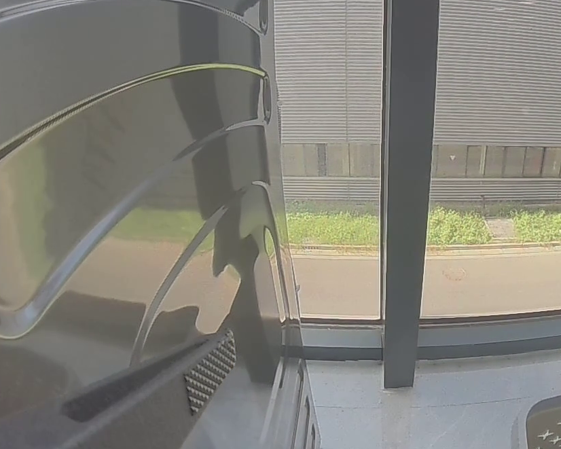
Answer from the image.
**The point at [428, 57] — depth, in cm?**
About 43.1 cm.

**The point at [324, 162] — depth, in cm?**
About 67.9 cm.

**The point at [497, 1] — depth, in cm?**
About 46.1 cm.

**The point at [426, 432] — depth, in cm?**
About 60.5 cm.

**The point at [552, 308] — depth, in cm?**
About 74.0 cm.

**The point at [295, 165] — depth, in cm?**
About 69.7 cm.

